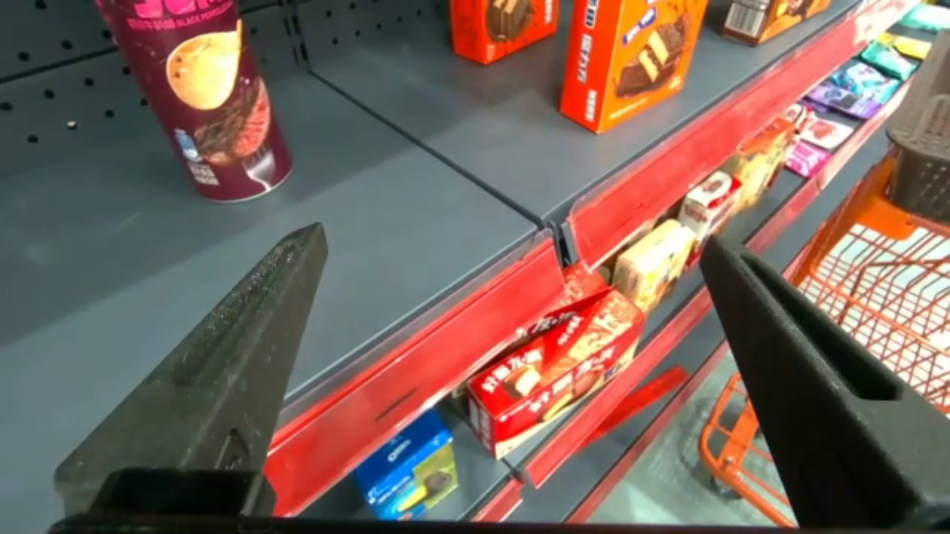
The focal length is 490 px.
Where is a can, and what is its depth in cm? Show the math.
Location: (180, 36)
Endpoints: (154, 109), (255, 61)
Size in the image = √((255 − 154)² + (109 − 61)²) = 112 px
Real size ≈ 5.9 cm
Depth = focal length × real size / size in the image = 490 × 5.9 / 112 = 25.8 cm
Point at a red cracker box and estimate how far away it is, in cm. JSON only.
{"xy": [496, 24], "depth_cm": 40.9}
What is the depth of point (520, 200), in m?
0.302
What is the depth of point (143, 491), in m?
0.064
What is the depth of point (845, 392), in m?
0.080
